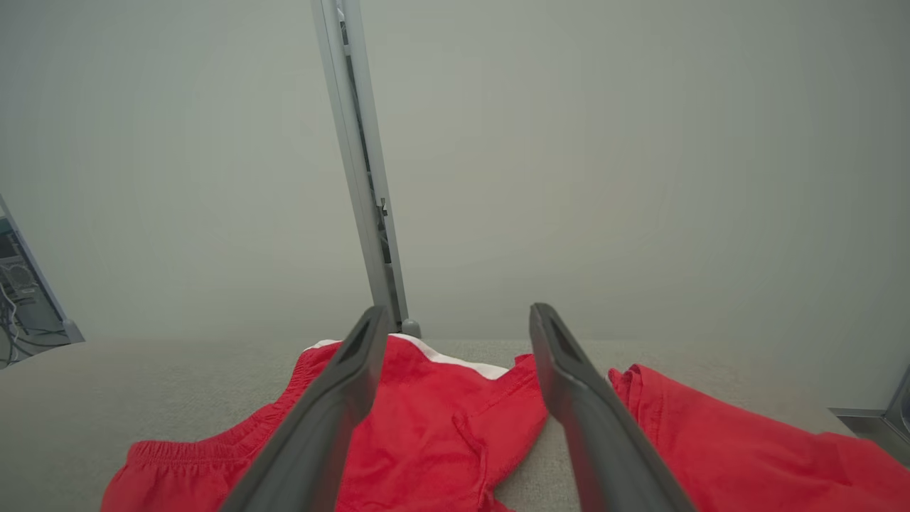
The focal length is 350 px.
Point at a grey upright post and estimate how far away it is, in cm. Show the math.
Position in the image: (362, 178)
Edge pixels: (345, 171), (384, 164)
Apparent size = √((384 − 345)² + (171 − 164)²) = 40 px
Physical size ≈ 7.2 cm
Distance from the camera = focal length × physical size / apparent size = 350 × 7.2 / 40 = 63.0 cm
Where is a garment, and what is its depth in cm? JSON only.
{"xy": [398, 434], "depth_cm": 25.5}
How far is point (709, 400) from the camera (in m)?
0.249
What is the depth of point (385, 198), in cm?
64.2
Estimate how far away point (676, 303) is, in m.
0.606
